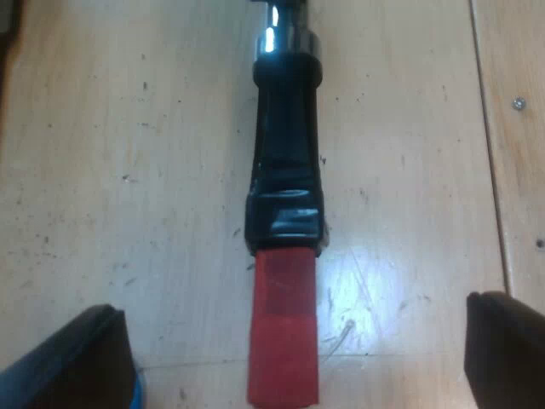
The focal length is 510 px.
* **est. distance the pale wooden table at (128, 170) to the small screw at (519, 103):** 19.9 cm
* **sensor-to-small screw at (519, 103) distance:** 25.7 cm
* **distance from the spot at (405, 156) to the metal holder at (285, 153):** 10.9 cm
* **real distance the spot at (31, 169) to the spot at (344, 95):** 16.8 cm
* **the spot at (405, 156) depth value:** 25.7 cm
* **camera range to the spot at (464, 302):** 23.6 cm
